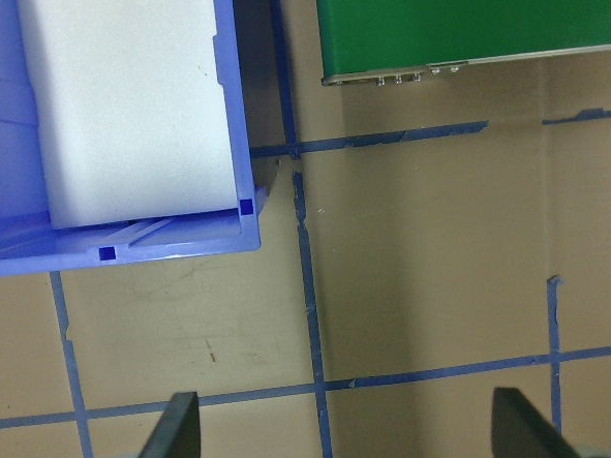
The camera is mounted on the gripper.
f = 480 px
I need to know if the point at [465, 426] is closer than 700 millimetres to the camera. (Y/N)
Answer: Y
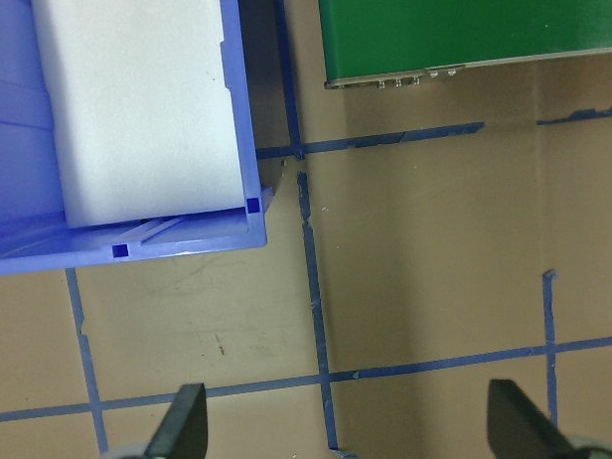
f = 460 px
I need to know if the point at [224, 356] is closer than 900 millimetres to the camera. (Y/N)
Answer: Y
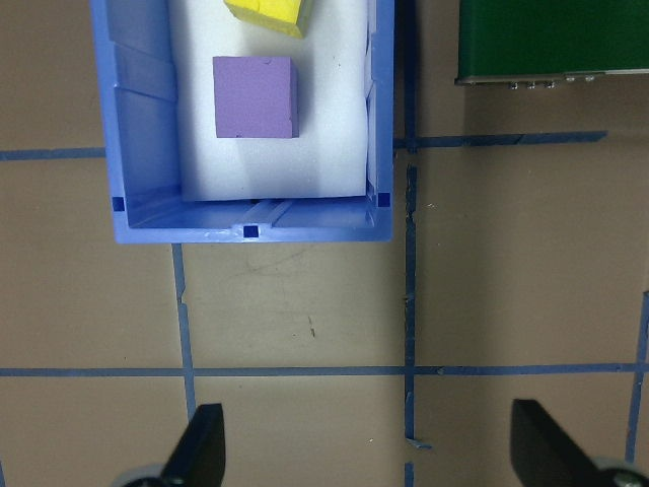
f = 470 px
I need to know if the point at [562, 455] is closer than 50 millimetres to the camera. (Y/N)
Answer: N
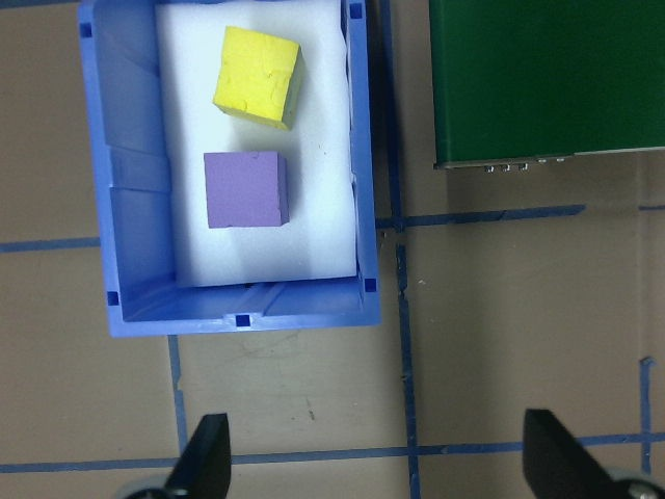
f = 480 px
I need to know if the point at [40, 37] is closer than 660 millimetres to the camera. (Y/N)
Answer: Y
